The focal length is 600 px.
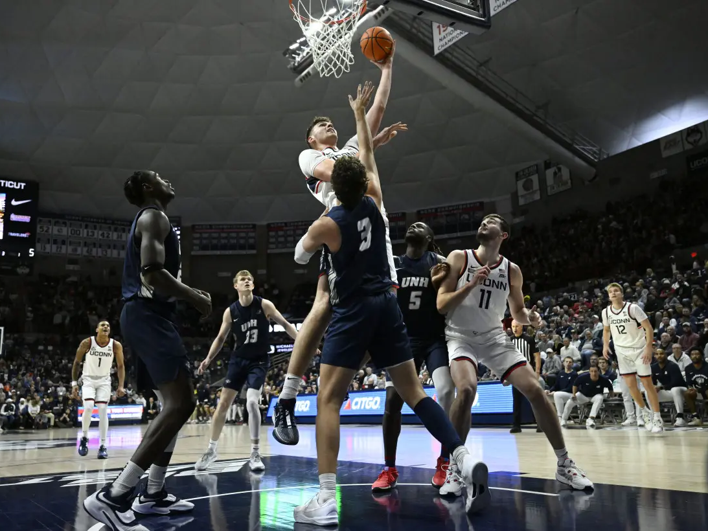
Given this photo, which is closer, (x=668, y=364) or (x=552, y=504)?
(x=552, y=504)

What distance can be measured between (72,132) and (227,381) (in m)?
24.7

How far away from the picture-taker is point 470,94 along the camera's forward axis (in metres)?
23.5

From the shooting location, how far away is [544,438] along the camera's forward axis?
33.8 feet

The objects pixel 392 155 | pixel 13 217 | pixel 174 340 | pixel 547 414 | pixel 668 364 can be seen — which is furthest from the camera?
pixel 392 155

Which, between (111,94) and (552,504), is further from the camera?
(111,94)

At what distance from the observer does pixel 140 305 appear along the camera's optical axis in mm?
4026

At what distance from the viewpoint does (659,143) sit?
25.0 m

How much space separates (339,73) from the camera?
26.7 meters

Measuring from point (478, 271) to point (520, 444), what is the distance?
17.7ft

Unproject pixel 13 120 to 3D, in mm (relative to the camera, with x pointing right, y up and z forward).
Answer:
(-15270, 6489, 26715)

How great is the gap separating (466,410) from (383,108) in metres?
2.63

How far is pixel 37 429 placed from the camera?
71.3ft

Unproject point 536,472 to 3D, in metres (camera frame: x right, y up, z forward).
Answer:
(1.78, -2.02, 5.95)

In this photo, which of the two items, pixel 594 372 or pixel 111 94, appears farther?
pixel 111 94

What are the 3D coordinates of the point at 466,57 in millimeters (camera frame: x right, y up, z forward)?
(4446, 8273, 24094)

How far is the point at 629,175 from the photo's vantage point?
1014 inches

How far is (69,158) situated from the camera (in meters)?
29.6

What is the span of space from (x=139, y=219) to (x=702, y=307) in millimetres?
14610

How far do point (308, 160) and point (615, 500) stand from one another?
3342 mm

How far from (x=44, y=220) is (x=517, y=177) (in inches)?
981

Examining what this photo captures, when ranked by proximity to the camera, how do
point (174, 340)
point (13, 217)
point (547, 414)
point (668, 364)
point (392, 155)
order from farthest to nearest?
point (392, 155), point (13, 217), point (668, 364), point (547, 414), point (174, 340)

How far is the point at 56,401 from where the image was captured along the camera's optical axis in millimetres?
23593
